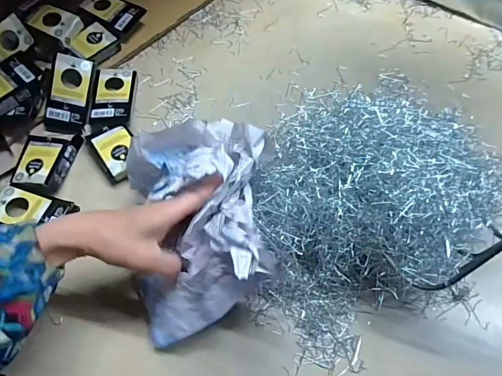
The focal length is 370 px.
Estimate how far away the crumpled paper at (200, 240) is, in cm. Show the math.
Edges: (190, 120), (198, 332)
Real span ≈ 20.2 cm
Span in pixels = √((198 - 190)² + (332 - 120)²) = 212 px
Distance = focal length × real span / span in pixels = 370 × 20.2 / 212 = 35.3 cm
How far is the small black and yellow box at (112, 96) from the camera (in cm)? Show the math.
Edges: (108, 69), (98, 131)
Real span ≈ 8.7 cm
Span in pixels = √((108 - 98)² + (131 - 69)²) = 63 px
Distance = focal length × real span / span in pixels = 370 × 8.7 / 63 = 51.1 cm
